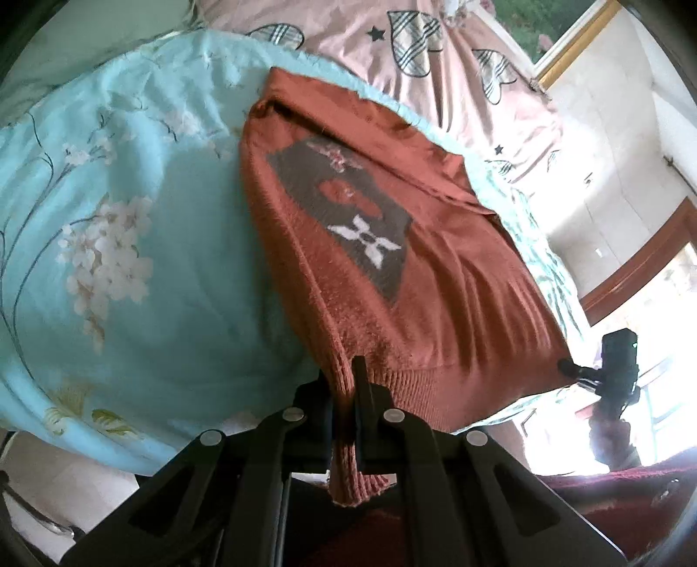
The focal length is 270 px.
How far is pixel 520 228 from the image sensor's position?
2.021 ft

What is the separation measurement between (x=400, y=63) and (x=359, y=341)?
688 millimetres

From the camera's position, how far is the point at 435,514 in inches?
1.53

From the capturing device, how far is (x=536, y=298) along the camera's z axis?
333 mm

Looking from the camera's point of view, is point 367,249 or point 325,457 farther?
point 367,249

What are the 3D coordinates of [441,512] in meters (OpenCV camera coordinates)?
(0.020, 0.046, 0.039)

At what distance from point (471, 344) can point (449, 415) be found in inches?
2.86

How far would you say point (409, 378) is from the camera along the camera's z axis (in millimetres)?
147

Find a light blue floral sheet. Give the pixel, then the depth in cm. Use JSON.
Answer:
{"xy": [131, 262], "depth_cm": 10.3}

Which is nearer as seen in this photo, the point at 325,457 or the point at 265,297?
the point at 325,457

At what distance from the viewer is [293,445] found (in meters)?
0.066

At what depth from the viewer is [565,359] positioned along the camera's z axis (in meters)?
0.278

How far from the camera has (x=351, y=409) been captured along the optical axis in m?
0.086

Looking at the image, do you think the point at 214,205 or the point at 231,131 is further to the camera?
the point at 231,131

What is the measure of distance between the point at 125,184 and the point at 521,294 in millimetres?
432

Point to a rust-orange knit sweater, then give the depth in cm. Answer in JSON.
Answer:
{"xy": [436, 305], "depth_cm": 20.7}

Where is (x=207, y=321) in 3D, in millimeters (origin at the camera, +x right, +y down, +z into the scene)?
(-62, 13, 112)

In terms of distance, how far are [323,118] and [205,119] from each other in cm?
14.4

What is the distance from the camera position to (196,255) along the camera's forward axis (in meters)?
0.122
